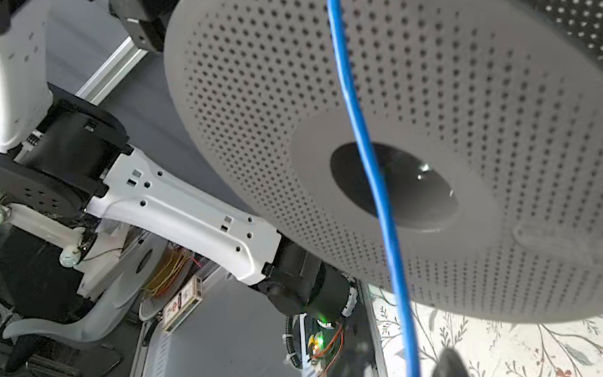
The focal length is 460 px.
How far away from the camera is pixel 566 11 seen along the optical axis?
14.5 cm

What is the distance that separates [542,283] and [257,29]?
140 millimetres

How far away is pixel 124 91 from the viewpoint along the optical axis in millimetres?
794

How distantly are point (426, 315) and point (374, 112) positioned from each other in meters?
0.449

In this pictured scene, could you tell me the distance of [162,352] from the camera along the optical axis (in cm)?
100.2

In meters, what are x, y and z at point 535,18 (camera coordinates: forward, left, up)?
(0.092, -0.053, 0.036)

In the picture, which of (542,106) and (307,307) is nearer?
(542,106)

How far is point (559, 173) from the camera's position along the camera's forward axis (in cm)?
12.4

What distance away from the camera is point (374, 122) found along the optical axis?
0.149 m

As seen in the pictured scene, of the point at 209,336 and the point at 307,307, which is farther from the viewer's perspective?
the point at 209,336

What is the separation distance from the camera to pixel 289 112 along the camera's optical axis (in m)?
0.166

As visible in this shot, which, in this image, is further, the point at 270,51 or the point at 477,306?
the point at 477,306

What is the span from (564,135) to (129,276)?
1146 millimetres

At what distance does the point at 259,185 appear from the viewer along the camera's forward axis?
0.224 meters

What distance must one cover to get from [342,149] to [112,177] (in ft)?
1.273

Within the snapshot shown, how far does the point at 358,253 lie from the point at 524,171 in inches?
4.55

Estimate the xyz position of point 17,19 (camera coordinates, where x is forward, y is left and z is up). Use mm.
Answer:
(328, 179, 105)

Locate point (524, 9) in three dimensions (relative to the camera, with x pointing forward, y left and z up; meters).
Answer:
(0.093, -0.051, 0.038)

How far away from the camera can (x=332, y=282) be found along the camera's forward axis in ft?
2.042

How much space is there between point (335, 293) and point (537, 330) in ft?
0.875

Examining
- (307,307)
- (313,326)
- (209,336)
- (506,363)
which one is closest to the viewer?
(506,363)

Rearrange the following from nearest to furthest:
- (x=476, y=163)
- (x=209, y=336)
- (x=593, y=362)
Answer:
(x=476, y=163) < (x=593, y=362) < (x=209, y=336)

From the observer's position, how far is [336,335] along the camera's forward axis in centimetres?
62.3
